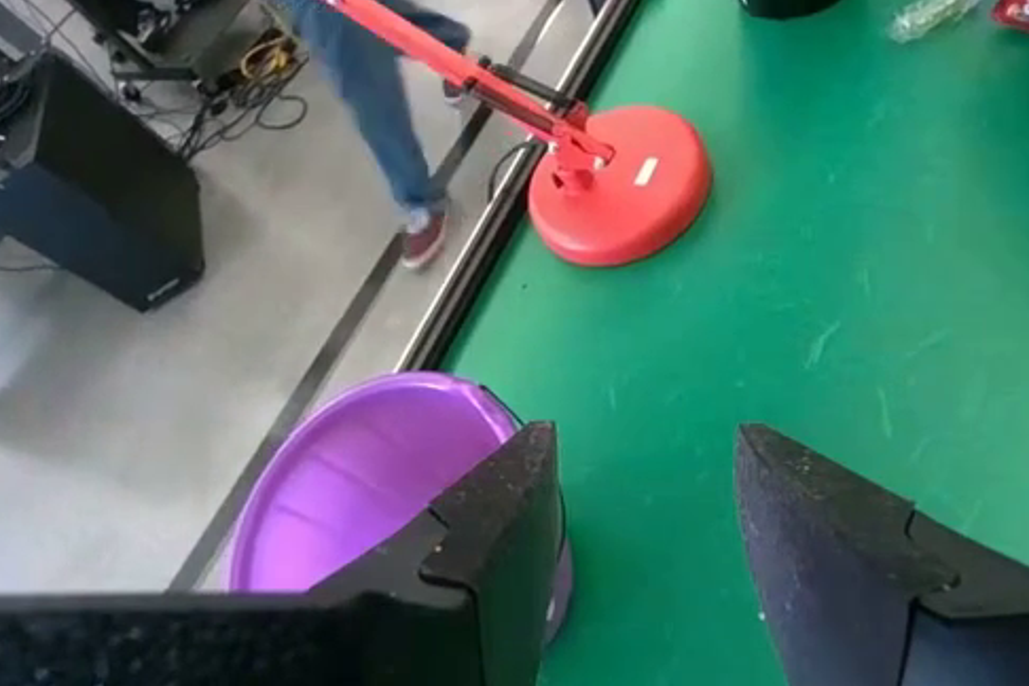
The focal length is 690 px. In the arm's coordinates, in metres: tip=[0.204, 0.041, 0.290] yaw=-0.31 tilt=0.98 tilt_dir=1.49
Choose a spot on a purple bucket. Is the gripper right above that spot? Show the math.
Purple bucket: pixel (352, 477)
Going straight down, the gripper lands at: (796, 681)
Offset right in the picture: about -0.223 m
Offset up in the picture: about 0.103 m
Picture right, in the arm's axes = (cos(yaw), sin(yaw)) = (cos(-0.31), sin(-0.31)) = (0.952, -0.305)
Picture up, in the arm's axes = (-sin(yaw), cos(yaw)) = (0.305, 0.952)
Move = offset right * picture right + offset up * picture up = -0.223 * (0.952, -0.305) + 0.103 * (0.305, 0.952) = (-0.181, 0.166) m
New position = tip + move = (0.204, 0.041) + (-0.181, 0.166) = (0.023, 0.207) m
Length of the move = sqrt((-0.181)^2 + 0.166^2) = 0.246 m
Lined up (within 0.02 m)? 0.246 >= 0.02, so no
